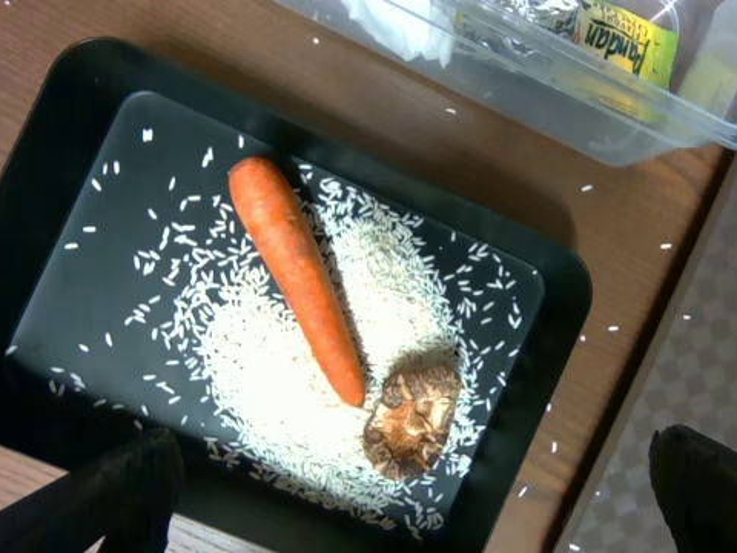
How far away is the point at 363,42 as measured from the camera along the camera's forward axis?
10.66 inches

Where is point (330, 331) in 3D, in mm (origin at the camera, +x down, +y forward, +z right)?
(27, 253, -18)

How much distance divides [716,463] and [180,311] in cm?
25.1

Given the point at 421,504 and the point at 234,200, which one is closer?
the point at 234,200

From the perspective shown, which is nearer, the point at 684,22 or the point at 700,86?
the point at 700,86

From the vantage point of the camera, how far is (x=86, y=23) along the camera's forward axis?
10.88 inches

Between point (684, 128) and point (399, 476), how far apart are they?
20.6 cm

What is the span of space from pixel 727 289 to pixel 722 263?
0.051 feet

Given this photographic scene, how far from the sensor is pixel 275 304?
27.1 cm

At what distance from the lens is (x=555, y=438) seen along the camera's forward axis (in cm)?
27.3

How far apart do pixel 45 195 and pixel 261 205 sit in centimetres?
10.7

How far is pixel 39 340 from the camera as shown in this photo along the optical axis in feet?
0.896

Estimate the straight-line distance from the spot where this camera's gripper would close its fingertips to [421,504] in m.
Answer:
0.201

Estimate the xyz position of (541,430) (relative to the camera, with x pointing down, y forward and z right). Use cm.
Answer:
(8.7, 27.3, 9.8)

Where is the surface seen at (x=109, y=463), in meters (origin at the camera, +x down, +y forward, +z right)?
(0.029, 0.080, -0.039)

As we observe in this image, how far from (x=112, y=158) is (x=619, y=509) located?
33.7 centimetres

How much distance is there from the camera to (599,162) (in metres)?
0.273

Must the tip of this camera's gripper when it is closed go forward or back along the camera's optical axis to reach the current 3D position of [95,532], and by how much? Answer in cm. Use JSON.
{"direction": "back", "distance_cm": 2.0}

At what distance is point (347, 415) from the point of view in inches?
10.70

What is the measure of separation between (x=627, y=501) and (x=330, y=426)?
174 mm

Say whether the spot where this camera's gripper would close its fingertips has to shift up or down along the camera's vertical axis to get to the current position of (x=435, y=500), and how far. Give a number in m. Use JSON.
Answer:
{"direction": "down", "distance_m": 0.090}

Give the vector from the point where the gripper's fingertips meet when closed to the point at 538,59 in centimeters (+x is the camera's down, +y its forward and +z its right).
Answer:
(-11.9, 9.3, 5.8)

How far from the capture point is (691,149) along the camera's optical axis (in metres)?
0.273

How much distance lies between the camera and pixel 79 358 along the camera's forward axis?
27.3 centimetres

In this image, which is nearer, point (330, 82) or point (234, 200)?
point (234, 200)
